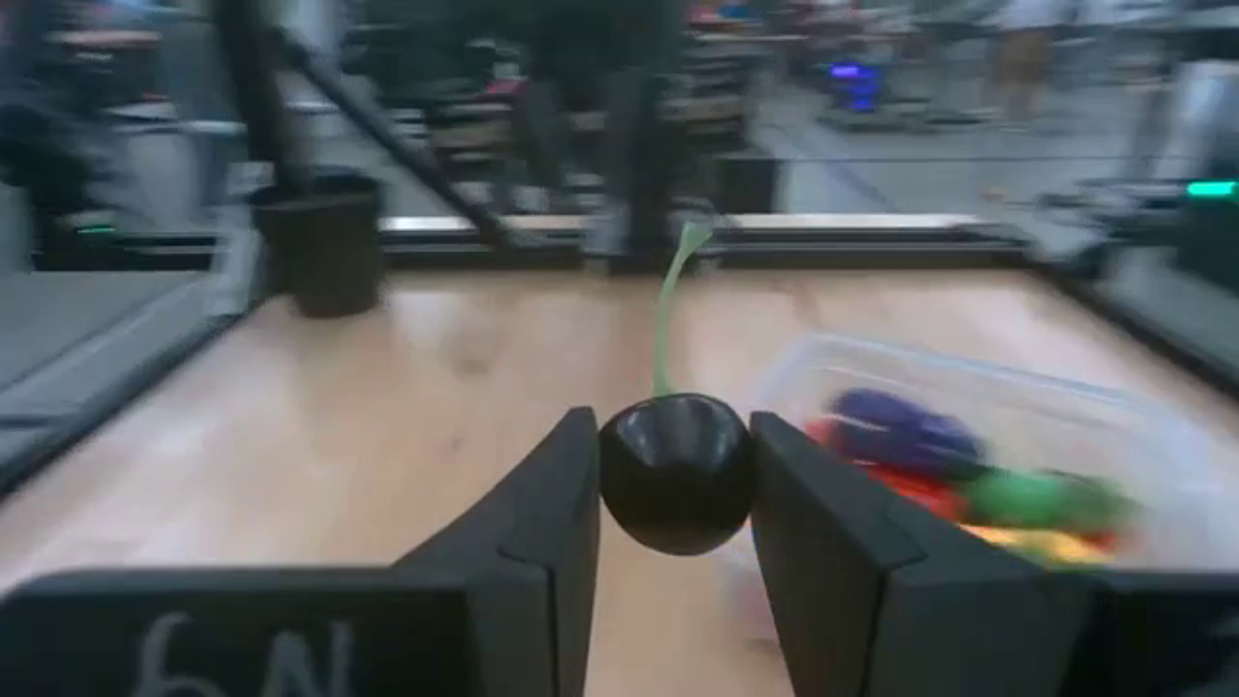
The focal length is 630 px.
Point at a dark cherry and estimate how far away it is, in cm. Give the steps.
Location: (672, 442)
Edges: (677, 393), (677, 554)
Apparent size = 554 - 393 = 161 px
True size ≈ 2.6 cm
Distance from the camera = focal length * true size / apparent size = 630 * 2.6 / 161 = 10.2 cm
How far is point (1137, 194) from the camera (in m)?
3.296
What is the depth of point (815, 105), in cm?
460.0
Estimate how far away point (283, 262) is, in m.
0.512
